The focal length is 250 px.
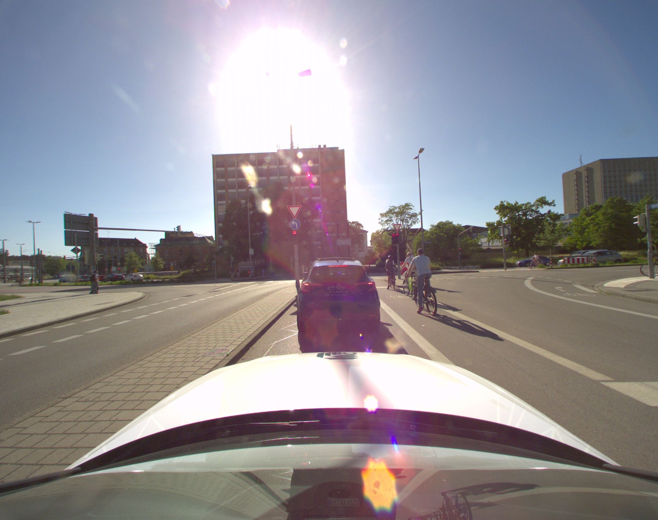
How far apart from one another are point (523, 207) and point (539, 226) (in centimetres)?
657

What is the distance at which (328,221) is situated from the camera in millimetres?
79886

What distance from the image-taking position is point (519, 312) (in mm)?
6795

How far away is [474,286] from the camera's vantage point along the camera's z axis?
1273 centimetres

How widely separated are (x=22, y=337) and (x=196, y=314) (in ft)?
12.5

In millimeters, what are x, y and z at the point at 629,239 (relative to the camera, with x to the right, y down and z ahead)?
(53614, -3353, 44568)

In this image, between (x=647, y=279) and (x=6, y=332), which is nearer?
(x=6, y=332)

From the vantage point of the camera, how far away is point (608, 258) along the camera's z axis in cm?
2525

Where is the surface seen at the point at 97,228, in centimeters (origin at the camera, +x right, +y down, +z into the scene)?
(-1877, -235, 1960)

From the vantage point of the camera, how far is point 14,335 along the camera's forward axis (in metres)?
6.47

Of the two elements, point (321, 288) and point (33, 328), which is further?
point (33, 328)

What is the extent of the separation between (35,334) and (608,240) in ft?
238

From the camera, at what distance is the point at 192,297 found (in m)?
12.6

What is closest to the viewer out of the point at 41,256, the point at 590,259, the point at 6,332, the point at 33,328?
the point at 6,332

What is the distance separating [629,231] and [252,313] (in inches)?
2640

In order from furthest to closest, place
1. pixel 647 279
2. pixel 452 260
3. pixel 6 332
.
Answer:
1. pixel 452 260
2. pixel 647 279
3. pixel 6 332

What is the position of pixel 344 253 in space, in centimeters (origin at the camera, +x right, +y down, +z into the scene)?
(294, -138, 6764)

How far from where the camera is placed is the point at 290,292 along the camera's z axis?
36.7 feet

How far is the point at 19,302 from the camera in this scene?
14893mm

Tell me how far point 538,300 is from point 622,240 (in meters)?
58.8

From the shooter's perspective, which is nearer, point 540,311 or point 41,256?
point 540,311

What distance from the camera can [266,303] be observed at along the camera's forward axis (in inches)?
332

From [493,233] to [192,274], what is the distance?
67.0 m
